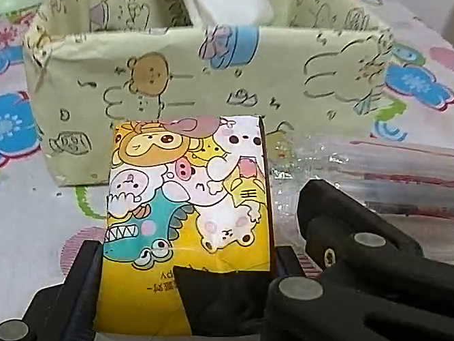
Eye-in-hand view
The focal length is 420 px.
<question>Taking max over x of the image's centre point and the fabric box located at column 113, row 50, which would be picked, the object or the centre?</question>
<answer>The centre.</answer>
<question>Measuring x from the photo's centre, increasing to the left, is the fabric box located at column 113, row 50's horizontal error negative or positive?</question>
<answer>Positive.</answer>
